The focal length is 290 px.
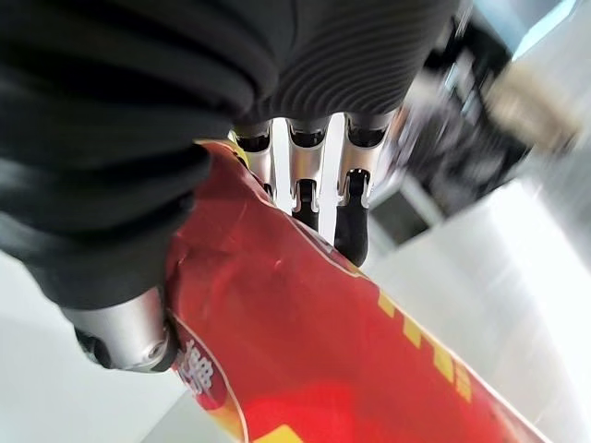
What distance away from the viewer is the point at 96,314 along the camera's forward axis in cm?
8.4

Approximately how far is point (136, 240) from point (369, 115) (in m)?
0.078

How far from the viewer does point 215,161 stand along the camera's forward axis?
0.096m

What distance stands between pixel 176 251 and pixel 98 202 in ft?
0.107

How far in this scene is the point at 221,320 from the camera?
0.104 metres

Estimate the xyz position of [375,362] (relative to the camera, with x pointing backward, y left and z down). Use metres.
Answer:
(-0.098, -0.032, 0.042)

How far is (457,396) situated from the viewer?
0.097 m

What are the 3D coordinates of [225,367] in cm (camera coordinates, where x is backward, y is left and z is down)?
(-10.2, 1.9, 4.6)

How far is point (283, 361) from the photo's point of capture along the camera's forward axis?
100mm

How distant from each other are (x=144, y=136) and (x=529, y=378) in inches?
13.07

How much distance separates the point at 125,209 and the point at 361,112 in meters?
0.073

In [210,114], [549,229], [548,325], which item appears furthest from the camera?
[549,229]

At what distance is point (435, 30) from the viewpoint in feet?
0.236

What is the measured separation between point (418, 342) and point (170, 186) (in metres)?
0.097

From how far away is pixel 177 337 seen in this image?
0.107 m

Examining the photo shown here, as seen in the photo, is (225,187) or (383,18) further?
(225,187)

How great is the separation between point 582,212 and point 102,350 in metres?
0.410

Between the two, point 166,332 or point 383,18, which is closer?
point 383,18

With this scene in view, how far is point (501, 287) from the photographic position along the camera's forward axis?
0.952 ft

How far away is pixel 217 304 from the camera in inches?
4.12

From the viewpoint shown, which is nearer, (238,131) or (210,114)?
(210,114)

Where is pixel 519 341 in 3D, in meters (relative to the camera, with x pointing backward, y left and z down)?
(-0.259, -0.214, 0.093)

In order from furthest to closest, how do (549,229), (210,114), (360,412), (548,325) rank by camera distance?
(549,229)
(548,325)
(360,412)
(210,114)
